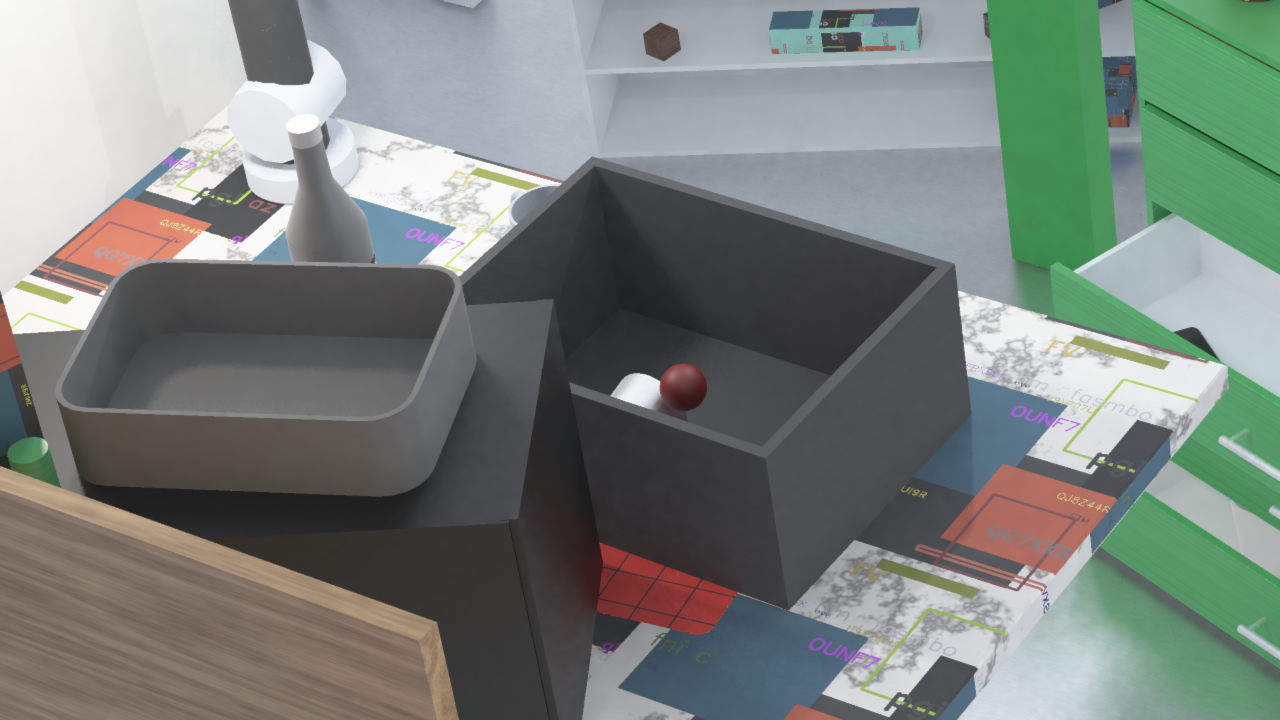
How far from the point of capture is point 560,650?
3.236m

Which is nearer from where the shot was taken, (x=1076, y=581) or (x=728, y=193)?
(x=1076, y=581)

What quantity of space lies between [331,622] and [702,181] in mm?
3012

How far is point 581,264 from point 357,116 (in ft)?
7.178

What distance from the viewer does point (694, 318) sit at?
3714mm

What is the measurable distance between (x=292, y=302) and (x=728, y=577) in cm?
45.6

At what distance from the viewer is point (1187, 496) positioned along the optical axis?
15.982ft

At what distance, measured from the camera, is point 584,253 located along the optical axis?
145.55 inches

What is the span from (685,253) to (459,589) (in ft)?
2.090

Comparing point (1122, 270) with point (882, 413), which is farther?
point (1122, 270)

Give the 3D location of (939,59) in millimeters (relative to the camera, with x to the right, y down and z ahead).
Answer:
(416, -417, 5474)

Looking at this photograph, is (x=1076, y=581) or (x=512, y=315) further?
(x=1076, y=581)

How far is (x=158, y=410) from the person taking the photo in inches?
123.20

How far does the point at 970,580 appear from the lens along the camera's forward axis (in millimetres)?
3395

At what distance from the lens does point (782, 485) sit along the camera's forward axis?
332.8 centimetres

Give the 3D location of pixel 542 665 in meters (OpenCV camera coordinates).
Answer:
(-0.079, 0.246, 3.174)

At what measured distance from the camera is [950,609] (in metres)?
3.369
